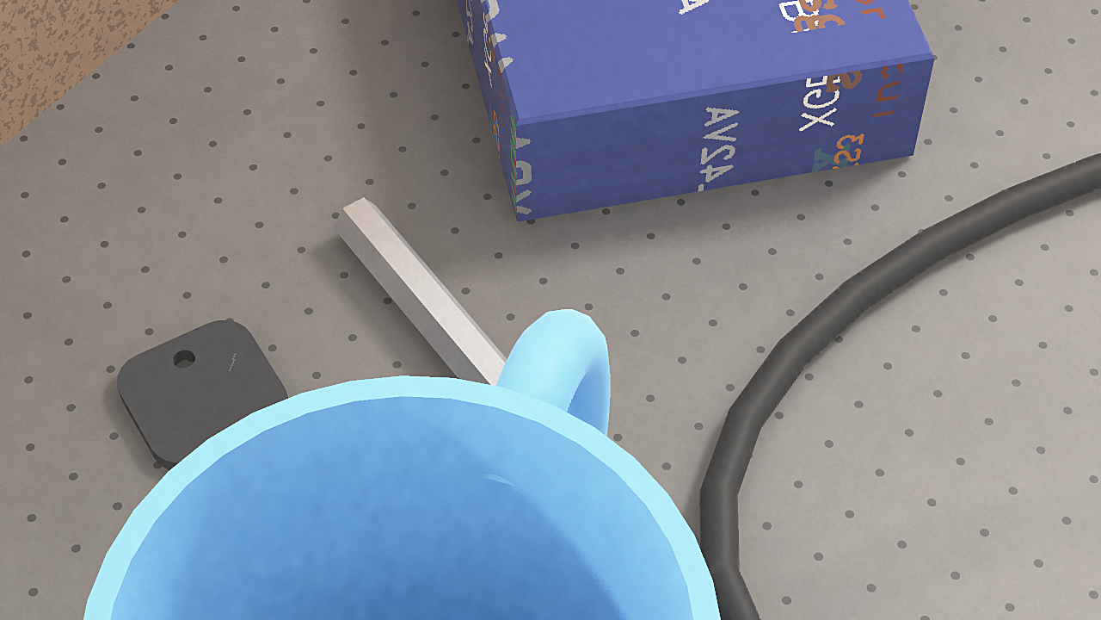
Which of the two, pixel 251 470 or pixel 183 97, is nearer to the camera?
pixel 251 470

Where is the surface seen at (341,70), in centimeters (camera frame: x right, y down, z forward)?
(-4.2, -4.8, 41.9)

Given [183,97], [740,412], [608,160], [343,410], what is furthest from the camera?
[183,97]

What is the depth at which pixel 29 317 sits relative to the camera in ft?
1.25

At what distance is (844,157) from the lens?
1.315 feet

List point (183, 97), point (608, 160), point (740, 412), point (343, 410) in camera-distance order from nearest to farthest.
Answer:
point (343, 410)
point (740, 412)
point (608, 160)
point (183, 97)

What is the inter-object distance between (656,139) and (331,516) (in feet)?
0.45

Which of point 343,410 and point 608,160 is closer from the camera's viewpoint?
point 343,410

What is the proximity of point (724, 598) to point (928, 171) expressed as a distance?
0.350 ft

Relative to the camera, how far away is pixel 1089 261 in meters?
0.39

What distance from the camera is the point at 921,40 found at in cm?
38.5

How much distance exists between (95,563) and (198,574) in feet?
0.33

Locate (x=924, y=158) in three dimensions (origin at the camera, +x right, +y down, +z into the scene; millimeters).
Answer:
(73, -30, 406)

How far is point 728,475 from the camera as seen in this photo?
354mm

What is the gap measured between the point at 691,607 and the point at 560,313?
59mm

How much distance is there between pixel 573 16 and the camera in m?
0.39

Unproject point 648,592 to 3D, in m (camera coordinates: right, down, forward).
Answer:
(0.012, 0.034, 0.254)

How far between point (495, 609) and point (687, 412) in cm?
9.0

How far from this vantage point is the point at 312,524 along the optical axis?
0.27 meters

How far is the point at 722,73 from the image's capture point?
380 mm

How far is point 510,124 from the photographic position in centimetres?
38.0

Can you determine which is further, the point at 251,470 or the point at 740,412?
the point at 740,412

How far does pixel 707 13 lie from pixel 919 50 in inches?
1.56
